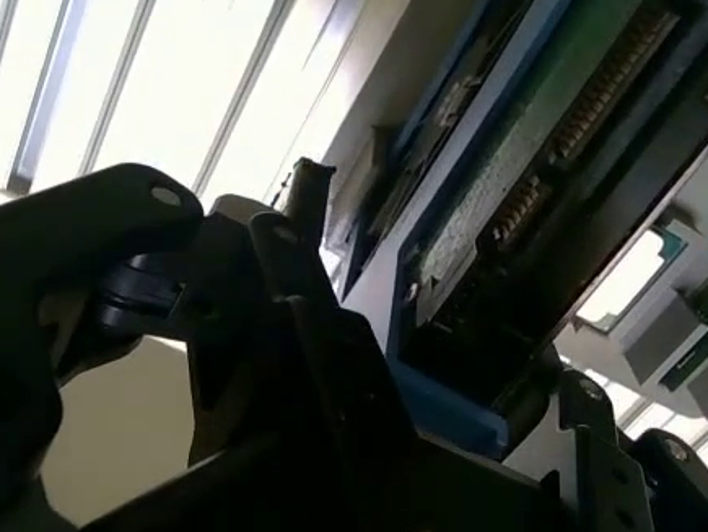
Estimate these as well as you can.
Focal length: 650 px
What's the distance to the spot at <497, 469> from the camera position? 8.8 centimetres.
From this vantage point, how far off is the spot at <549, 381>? 11.9 centimetres.
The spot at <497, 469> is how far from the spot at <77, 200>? 7.1 centimetres.
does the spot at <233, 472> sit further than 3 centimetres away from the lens Yes.
